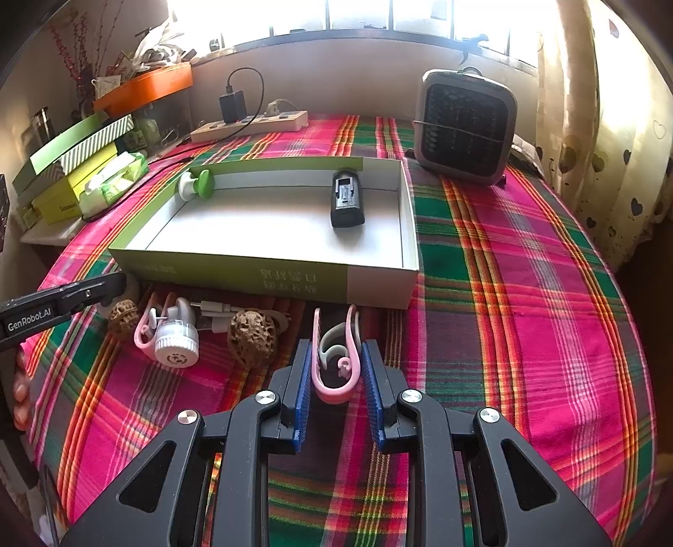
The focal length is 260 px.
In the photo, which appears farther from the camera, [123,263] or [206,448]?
[123,263]

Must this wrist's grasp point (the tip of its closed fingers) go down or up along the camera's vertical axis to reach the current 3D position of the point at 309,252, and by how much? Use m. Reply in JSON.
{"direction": "up", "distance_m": 0.058}

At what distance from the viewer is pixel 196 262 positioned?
150 mm

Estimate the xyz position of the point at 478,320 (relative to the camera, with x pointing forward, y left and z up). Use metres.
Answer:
(0.148, -0.093, -0.025)

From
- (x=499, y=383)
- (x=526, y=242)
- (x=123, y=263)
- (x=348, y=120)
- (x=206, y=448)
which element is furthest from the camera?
(x=348, y=120)

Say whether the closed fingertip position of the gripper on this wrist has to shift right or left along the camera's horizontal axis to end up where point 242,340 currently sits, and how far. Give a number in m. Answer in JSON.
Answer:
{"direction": "left", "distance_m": 0.046}

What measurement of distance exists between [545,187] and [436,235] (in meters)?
0.286

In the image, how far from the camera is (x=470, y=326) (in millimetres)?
145

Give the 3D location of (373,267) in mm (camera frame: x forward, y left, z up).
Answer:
(129, -20, 7)

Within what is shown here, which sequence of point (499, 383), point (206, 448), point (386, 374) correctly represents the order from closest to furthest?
point (206, 448) < point (386, 374) < point (499, 383)

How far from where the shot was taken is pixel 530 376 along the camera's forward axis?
0.118m

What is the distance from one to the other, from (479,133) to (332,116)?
37.5cm

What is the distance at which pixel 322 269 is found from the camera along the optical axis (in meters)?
0.135

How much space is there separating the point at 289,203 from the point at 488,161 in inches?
8.75

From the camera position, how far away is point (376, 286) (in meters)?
0.139

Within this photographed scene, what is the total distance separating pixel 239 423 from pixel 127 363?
0.443ft

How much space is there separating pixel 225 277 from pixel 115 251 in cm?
11.5

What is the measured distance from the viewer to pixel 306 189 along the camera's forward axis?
24.9 cm

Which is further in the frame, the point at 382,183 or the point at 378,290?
the point at 382,183

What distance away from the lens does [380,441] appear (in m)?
0.066

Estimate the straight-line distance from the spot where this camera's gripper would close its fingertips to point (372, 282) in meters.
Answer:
0.042

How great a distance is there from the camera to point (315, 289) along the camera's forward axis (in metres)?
0.148

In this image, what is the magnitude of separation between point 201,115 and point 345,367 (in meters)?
0.744

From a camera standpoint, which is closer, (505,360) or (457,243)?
(505,360)

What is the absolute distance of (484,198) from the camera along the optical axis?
245 mm

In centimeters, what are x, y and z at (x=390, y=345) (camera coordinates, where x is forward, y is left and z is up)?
(14.1, -3.1, -3.5)

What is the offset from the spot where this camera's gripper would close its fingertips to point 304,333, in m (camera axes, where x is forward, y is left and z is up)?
(0.019, 0.019, 0.007)
